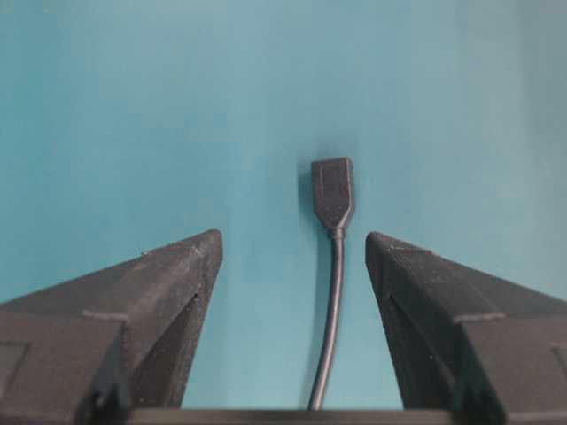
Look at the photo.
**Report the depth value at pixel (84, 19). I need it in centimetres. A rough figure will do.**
27 cm.

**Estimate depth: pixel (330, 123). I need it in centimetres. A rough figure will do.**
25 cm.

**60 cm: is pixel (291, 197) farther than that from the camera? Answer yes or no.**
No.

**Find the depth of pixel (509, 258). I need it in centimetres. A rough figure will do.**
24 cm.

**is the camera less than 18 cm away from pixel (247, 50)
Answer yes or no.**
No.

